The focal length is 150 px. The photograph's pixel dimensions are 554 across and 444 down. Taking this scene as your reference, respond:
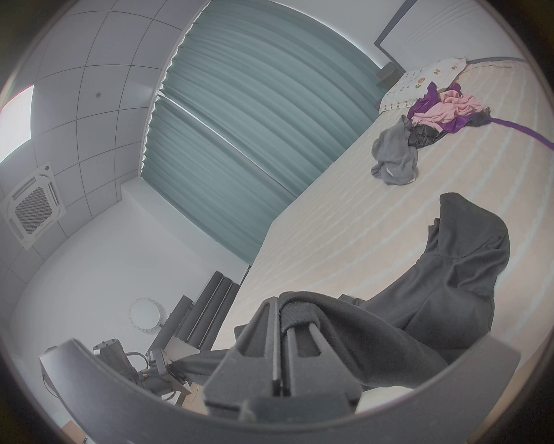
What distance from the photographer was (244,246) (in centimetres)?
252.4

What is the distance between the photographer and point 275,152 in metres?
1.582

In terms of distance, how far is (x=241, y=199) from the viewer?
2.015 meters

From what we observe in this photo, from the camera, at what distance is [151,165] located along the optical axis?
205.3cm

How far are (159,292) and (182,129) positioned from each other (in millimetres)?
2404

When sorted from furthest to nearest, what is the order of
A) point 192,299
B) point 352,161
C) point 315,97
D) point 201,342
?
1. point 192,299
2. point 201,342
3. point 315,97
4. point 352,161

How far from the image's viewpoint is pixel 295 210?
3.964ft

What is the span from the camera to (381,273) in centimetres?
26.7

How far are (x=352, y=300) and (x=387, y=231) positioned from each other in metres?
0.190

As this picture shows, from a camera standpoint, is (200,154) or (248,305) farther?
(200,154)

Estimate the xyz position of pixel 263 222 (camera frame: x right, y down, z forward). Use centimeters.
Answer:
(-19.2, 0.2, 214.5)

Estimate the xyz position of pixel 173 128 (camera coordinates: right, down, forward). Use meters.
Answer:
(-1.455, -1.316, 1.631)

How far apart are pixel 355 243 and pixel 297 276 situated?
0.819 ft

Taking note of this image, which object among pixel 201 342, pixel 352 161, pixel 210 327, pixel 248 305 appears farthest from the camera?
pixel 210 327

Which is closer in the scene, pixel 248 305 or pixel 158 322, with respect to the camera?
pixel 248 305

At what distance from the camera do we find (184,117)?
1.525 meters

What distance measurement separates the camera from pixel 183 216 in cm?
246.3

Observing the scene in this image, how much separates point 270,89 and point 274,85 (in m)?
0.059

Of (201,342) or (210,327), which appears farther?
(210,327)

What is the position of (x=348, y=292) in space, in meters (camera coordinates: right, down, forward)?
(0.168, 0.164, 0.307)

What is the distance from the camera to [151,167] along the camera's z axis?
207.9 centimetres

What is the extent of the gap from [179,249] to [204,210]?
32.02 inches

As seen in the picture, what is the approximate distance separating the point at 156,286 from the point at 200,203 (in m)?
1.498
